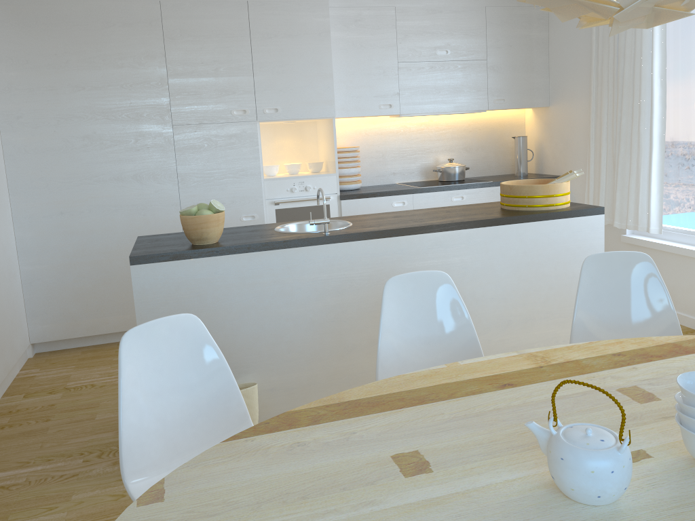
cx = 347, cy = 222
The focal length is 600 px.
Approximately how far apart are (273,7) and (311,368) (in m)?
2.72

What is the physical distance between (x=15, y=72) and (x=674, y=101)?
174 inches

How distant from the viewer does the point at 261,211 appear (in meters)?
4.52

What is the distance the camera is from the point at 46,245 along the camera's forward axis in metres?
4.14

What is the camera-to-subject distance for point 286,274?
2775mm

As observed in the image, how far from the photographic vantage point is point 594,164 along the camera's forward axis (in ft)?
15.4

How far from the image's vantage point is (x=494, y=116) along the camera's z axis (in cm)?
559

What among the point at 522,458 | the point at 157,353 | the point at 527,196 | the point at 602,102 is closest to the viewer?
the point at 522,458

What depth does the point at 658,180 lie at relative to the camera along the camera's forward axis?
4.10m

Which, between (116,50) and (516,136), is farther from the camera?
(516,136)

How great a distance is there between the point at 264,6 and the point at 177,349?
3.18 m

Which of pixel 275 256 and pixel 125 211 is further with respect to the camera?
pixel 125 211

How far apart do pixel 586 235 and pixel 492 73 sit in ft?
7.64

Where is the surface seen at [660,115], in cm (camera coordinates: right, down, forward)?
(211, -72, 404)

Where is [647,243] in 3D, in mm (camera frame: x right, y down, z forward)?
(2125, 151, 4259)

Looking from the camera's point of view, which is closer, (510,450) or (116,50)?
(510,450)

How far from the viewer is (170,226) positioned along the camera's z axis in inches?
171

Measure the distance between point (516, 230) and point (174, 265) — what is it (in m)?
1.69

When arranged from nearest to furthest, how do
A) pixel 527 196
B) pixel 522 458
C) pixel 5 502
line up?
pixel 522 458, pixel 5 502, pixel 527 196

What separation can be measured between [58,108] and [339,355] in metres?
2.65

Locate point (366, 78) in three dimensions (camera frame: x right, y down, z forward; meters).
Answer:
(0.16, -1.16, 4.81)

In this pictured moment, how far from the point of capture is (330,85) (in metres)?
4.54

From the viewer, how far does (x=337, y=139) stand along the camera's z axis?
17.1ft
